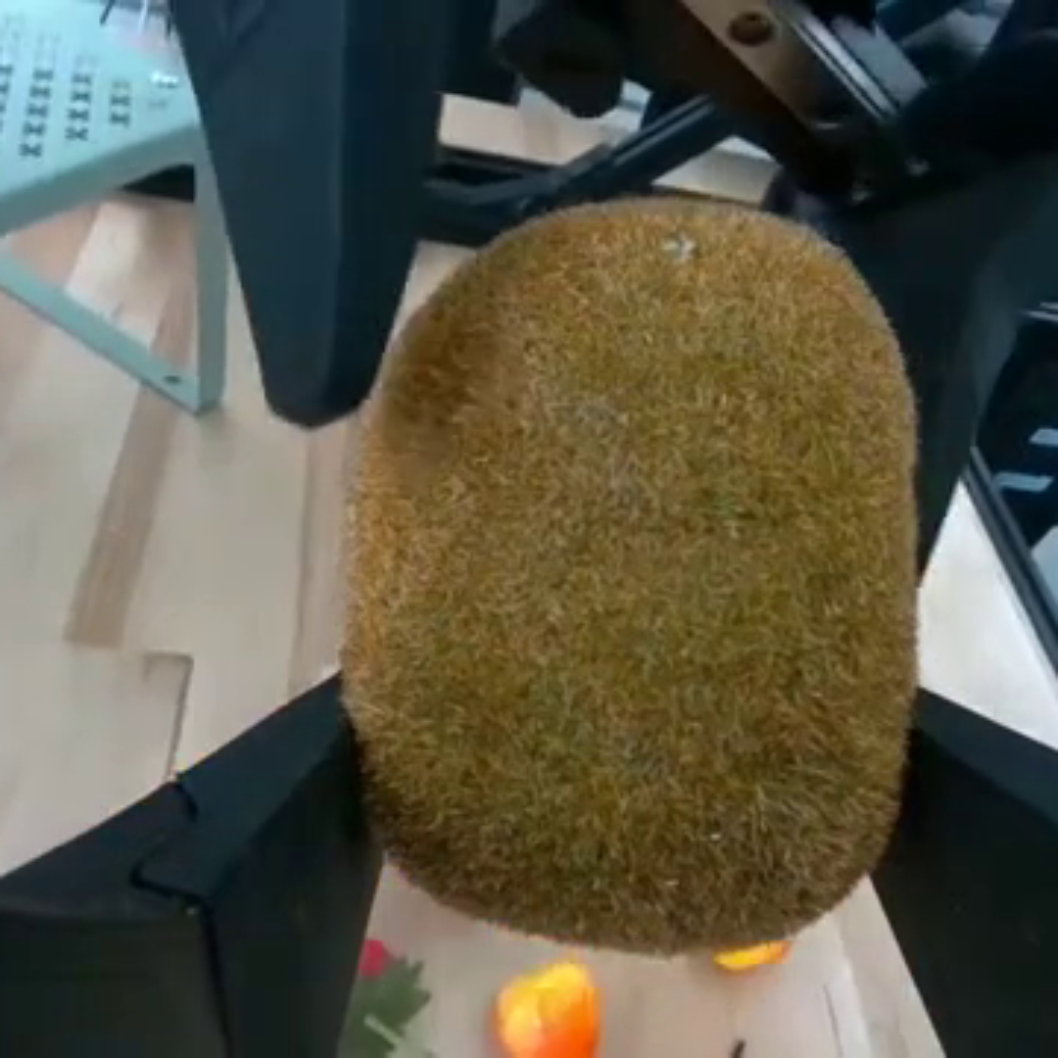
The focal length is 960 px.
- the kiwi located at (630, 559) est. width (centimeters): 5
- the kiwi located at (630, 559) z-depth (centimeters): 8
